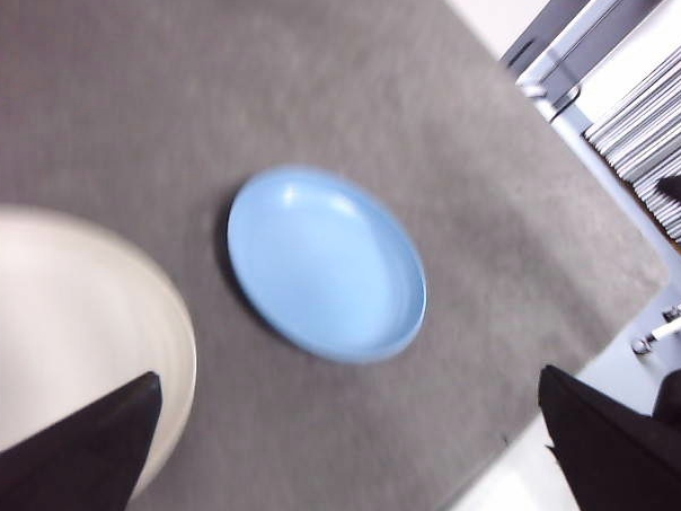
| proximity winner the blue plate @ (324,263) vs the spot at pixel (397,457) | the spot at pixel (397,457) |
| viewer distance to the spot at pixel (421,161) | 68.1 cm |
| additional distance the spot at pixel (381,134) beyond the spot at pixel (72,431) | 57.5 cm |
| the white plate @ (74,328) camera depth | 33.9 cm |
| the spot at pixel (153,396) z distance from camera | 12.0 cm |
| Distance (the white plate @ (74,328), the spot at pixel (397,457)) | 25.8 cm |
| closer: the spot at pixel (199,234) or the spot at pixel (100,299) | the spot at pixel (100,299) |
